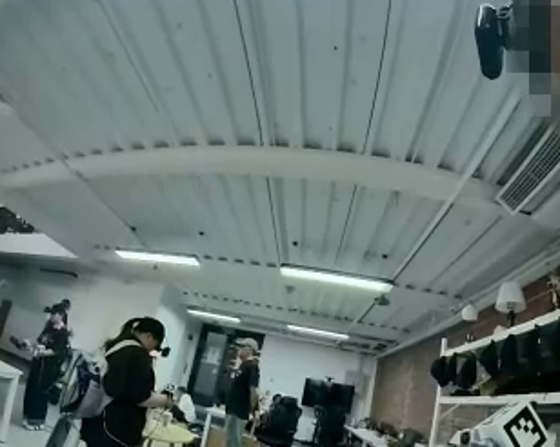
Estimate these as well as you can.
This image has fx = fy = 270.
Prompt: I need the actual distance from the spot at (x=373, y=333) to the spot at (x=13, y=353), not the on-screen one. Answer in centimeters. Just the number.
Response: 627.8

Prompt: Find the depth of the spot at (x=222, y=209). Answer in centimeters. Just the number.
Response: 290.3

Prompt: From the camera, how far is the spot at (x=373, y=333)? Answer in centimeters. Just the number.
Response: 443.5

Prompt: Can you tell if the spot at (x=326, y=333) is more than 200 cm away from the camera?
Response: Yes

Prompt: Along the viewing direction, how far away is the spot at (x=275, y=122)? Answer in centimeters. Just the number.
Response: 196.6

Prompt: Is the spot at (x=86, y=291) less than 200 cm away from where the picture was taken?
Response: No

